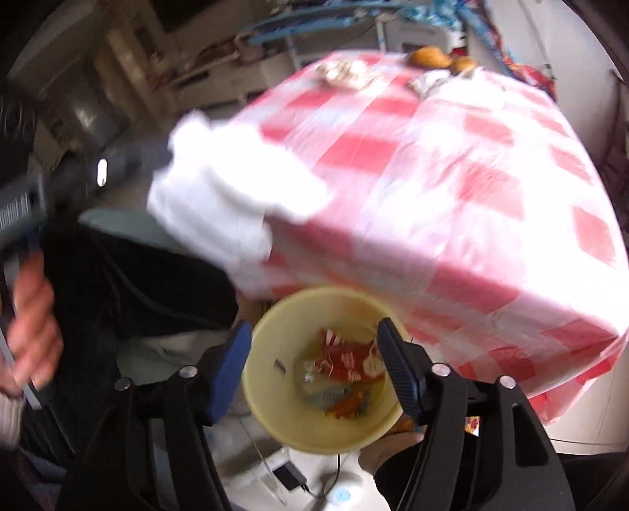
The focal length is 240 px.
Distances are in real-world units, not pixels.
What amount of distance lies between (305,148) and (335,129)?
3.8cm

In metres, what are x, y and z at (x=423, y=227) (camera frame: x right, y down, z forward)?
(0.062, -0.021, 0.127)

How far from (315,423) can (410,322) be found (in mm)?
238

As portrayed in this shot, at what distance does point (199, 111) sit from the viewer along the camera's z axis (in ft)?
5.485

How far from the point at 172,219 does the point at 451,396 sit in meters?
0.141

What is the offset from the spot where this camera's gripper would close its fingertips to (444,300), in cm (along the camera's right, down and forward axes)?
(8.7, -1.1, 1.8)

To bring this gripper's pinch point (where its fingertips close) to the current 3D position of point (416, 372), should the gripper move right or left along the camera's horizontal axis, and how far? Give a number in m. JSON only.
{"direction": "right", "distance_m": 0.035}

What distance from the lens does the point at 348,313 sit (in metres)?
0.346

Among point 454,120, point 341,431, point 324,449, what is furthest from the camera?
point 341,431

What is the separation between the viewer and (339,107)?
0.228 metres

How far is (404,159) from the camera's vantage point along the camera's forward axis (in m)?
0.161

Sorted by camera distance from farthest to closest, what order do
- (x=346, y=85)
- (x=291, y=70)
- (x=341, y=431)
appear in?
(x=291, y=70)
(x=341, y=431)
(x=346, y=85)

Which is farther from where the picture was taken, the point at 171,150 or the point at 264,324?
the point at 264,324

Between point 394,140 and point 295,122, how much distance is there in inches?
4.30

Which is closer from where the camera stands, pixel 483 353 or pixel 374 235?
pixel 374 235

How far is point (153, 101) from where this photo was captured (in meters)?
2.209

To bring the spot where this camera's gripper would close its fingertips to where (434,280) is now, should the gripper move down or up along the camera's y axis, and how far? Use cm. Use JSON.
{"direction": "up", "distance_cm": 2.7}

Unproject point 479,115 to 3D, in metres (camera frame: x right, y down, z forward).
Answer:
(0.182, -0.165, 0.183)

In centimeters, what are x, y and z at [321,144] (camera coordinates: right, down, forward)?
(0.6, -10.3, 19.1)

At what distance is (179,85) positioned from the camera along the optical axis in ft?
4.890

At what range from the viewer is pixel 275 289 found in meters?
0.378

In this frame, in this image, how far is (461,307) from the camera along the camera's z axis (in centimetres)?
14.2

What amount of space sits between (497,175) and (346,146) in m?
0.125

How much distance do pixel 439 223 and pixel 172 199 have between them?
5.65 inches

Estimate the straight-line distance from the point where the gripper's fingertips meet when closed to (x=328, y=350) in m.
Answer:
0.303

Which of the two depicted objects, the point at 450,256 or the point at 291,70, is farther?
the point at 291,70

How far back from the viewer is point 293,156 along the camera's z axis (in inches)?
7.41
